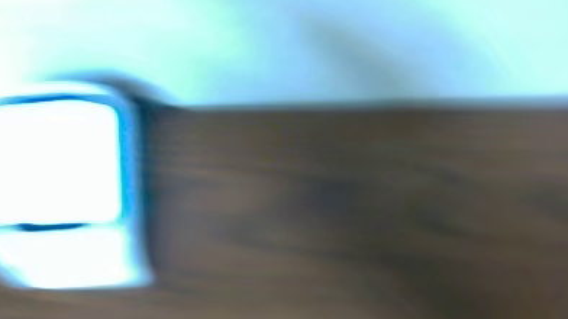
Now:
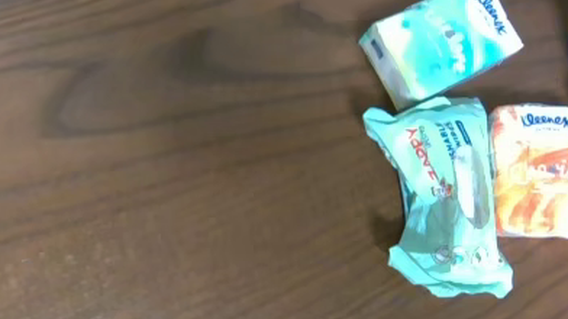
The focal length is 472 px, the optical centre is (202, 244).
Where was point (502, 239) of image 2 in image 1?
out of view
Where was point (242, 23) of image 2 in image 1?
out of view
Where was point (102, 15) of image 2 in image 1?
[489, 136]
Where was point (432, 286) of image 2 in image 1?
out of view
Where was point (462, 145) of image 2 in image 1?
out of view
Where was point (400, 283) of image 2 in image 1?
out of view
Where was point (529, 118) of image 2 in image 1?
out of view
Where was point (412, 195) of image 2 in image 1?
out of view
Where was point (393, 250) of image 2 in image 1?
out of view
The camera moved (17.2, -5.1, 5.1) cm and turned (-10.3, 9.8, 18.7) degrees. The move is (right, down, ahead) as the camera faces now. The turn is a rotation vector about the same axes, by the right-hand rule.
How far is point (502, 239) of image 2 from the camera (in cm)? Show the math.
Same point in image 1: out of view, so can't triangulate
Estimated depth ≈ 28.7 cm
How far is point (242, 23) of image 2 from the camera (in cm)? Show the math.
Same point in image 1: out of view, so can't triangulate
Estimated depth ≈ 30.1 cm
